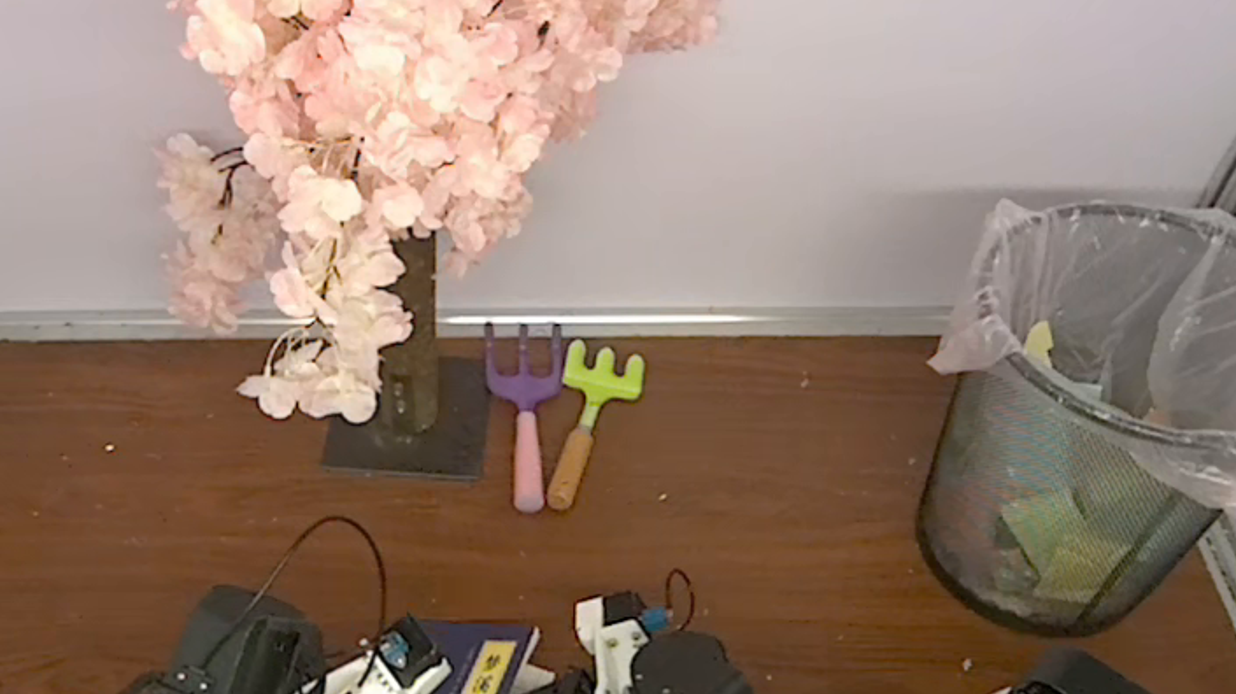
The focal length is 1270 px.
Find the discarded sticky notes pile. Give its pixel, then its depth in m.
(1073, 561), 0.917 m
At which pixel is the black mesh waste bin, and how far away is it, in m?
(1038, 509), 0.941 m
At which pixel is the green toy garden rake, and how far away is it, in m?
(595, 386), 1.189 m
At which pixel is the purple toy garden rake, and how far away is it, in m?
(525, 388), 1.187 m
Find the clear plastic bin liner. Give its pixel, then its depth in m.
(1193, 344), 0.949 m
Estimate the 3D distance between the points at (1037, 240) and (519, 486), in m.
0.45
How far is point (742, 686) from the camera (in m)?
0.74
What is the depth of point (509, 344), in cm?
121.8
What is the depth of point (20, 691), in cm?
99.9
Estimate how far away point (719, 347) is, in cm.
123.3
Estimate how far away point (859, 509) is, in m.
1.09
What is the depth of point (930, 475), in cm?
105.0
